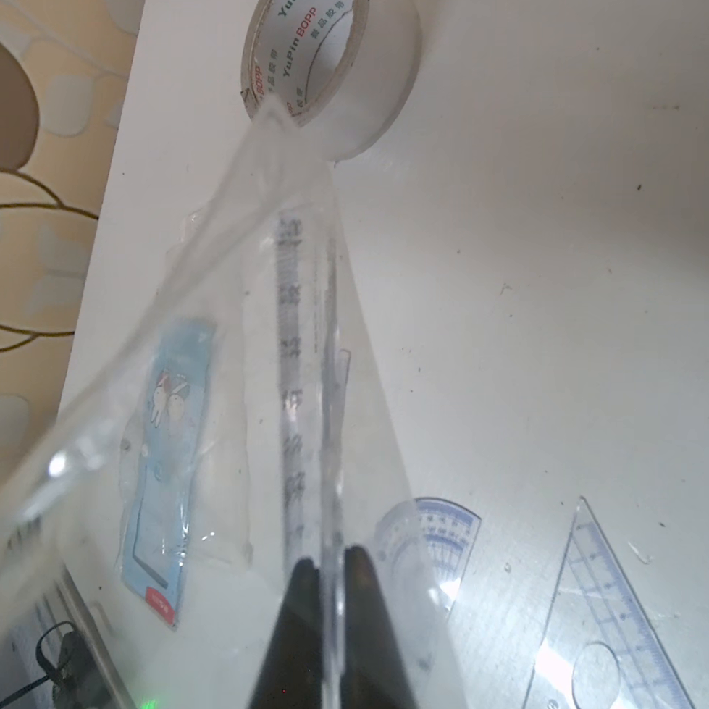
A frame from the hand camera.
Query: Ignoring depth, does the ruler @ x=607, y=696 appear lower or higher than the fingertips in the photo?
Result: lower
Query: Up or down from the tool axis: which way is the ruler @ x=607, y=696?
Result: down
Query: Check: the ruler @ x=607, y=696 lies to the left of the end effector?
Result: no
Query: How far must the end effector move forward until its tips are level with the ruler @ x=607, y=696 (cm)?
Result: 4.0
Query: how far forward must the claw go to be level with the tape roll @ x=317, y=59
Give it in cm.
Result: 27.5
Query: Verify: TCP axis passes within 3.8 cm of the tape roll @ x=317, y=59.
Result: no
